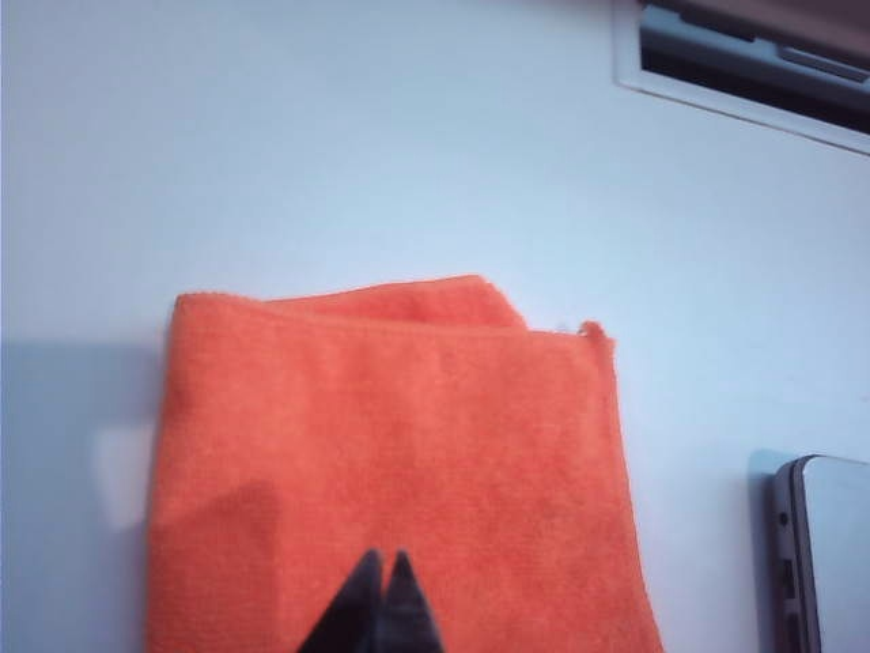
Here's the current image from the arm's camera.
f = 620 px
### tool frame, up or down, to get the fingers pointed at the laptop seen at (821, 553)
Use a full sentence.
In the gripper's frame, pointing straight at the laptop seen at (821, 553) requires the gripper to move down.

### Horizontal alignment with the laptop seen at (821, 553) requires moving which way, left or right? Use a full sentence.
To reach the laptop seen at (821, 553), the hand has to go right.

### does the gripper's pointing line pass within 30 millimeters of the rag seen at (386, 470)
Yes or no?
no

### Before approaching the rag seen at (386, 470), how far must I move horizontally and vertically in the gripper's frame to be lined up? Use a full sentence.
To line the gripper up with the rag seen at (386, 470) in its own frame, it should move 11 millimeters to the left and 58 millimeters down.

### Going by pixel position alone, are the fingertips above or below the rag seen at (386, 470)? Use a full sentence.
In the camera image, the fingertips are below the rag seen at (386, 470).

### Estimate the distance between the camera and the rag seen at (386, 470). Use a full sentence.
The estimated depth of the rag seen at (386, 470) from the camera is 200 millimeters.

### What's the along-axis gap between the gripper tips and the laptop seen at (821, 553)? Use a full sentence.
Ignoring sideways offset, the laptop seen at (821, 553) is ahead of the fingertips along the gripper's axis by 86 millimeters.

